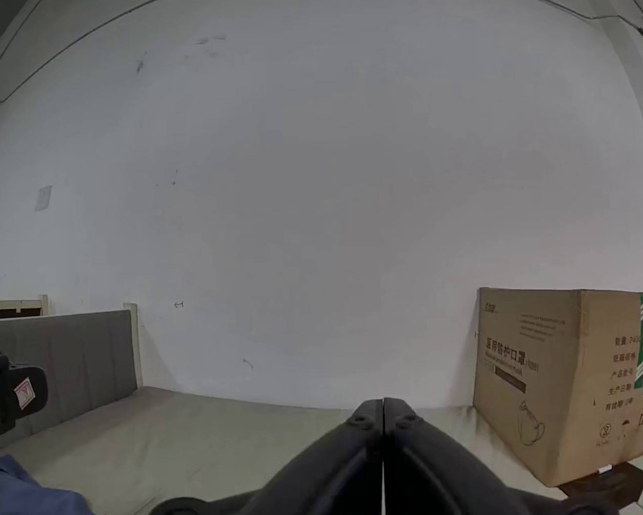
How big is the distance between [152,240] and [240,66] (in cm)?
94.5

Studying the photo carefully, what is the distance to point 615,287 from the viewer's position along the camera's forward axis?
0.891 meters

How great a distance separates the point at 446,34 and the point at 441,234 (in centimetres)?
110.6

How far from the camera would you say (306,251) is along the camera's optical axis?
1129 millimetres

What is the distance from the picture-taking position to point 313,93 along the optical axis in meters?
1.197

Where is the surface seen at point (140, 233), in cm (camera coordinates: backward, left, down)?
(-124.8, 88.0, -12.9)

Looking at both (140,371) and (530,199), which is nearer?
(530,199)

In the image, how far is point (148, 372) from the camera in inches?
46.39

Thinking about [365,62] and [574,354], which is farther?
[365,62]

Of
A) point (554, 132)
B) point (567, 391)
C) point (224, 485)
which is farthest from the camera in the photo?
point (554, 132)

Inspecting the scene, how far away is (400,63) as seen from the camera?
1.156 metres

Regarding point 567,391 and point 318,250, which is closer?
point 567,391

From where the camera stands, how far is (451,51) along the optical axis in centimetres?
112.4

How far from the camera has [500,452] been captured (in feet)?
1.940

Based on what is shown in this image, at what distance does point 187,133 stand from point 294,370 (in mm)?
1194

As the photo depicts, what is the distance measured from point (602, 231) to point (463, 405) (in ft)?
3.574

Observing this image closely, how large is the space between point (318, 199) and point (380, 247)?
30.8cm

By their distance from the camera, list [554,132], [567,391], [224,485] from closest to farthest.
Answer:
[567,391], [224,485], [554,132]

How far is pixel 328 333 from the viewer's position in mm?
1086

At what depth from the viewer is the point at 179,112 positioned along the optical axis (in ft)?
4.243

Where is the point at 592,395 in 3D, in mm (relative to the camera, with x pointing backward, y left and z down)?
(-389, -586, 301)

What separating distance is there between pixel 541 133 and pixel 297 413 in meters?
1.634

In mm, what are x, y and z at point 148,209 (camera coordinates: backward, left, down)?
(-1254, 841, -242)
